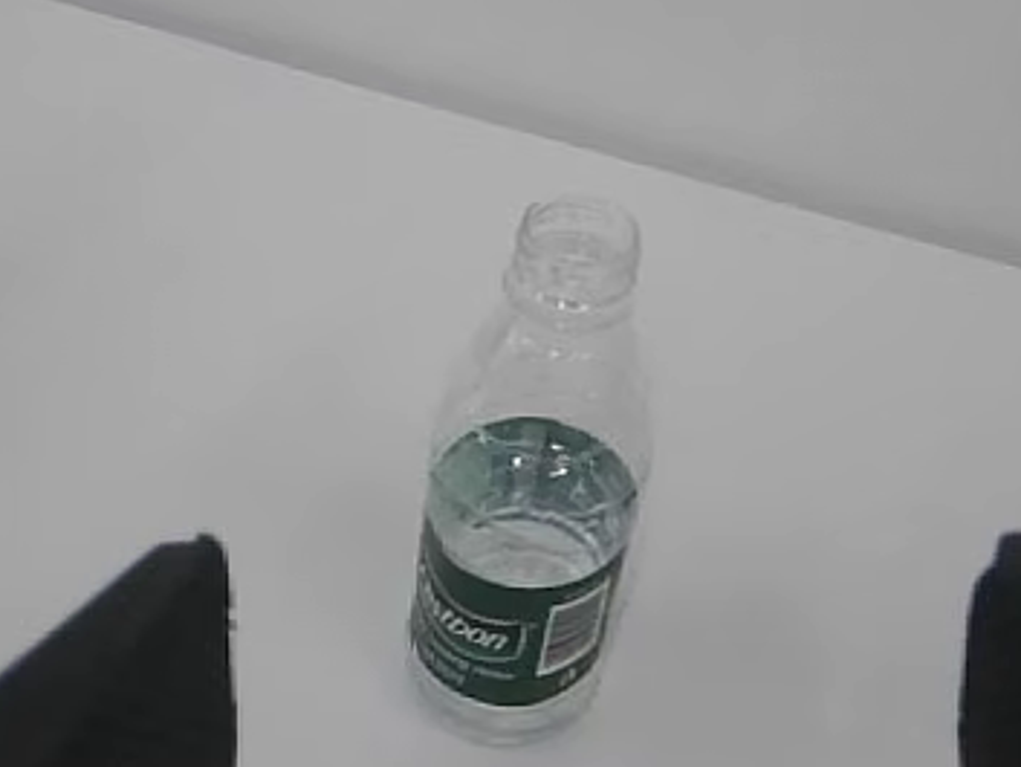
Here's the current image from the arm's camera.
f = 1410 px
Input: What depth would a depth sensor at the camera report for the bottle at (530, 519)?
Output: 36.0 cm.
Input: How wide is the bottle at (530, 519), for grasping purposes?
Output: 5.6 cm.
